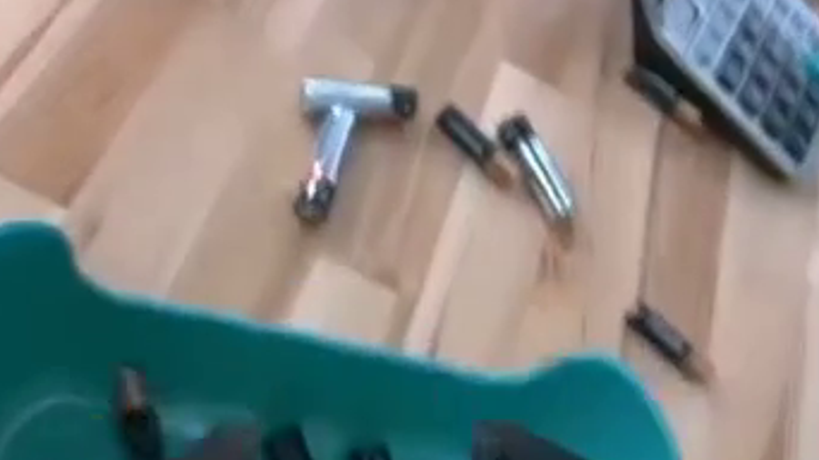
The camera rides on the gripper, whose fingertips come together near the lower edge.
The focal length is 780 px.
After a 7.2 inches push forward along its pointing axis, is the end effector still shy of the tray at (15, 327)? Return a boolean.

false

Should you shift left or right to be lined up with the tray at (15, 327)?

That's left.

